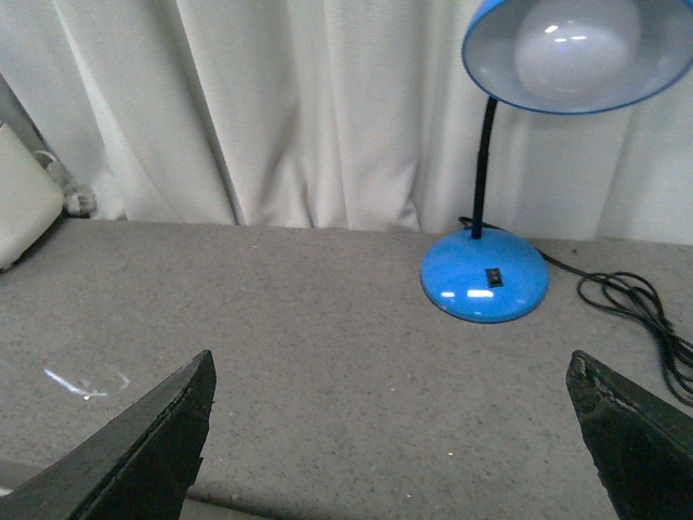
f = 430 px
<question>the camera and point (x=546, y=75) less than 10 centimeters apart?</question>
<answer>no</answer>
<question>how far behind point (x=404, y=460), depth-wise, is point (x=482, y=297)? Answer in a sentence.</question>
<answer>Point (x=482, y=297) is farther by 9.1 centimeters.</answer>
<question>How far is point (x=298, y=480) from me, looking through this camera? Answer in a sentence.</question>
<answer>That's 36.2 centimeters.</answer>
